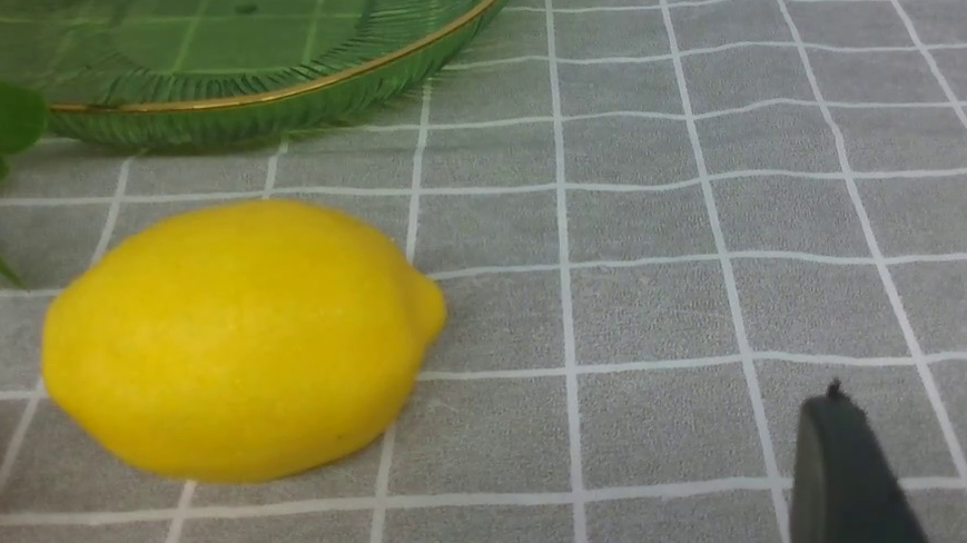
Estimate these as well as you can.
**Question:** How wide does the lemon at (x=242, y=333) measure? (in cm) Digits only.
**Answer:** 8.6

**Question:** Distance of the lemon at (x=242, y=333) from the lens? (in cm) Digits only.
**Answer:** 21.6

